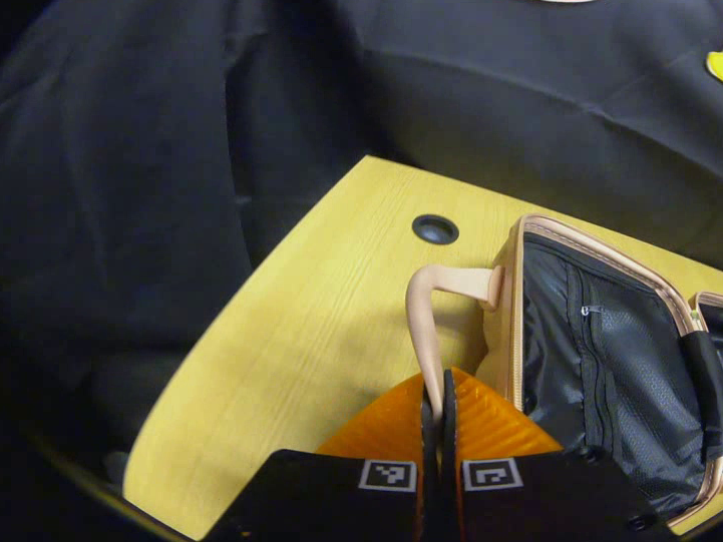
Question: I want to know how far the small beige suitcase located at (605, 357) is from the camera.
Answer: About 16.2 centimetres.

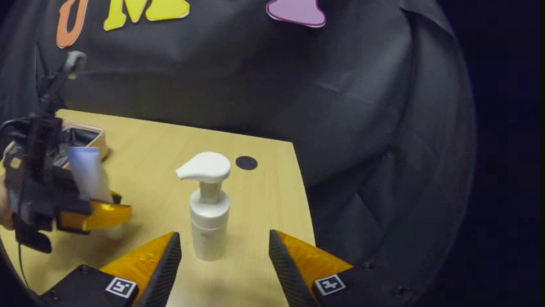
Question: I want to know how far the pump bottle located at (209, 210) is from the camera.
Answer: About 21.3 centimetres.

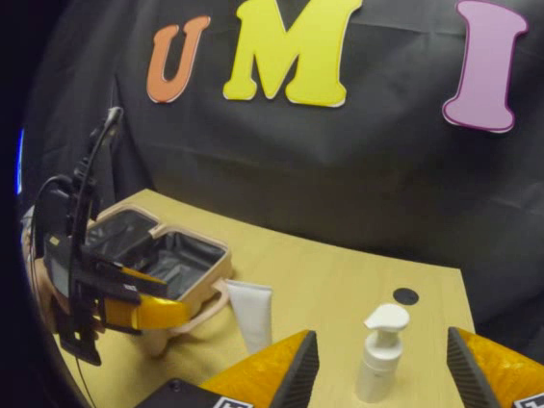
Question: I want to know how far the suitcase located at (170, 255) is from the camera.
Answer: About 67.6 centimetres.

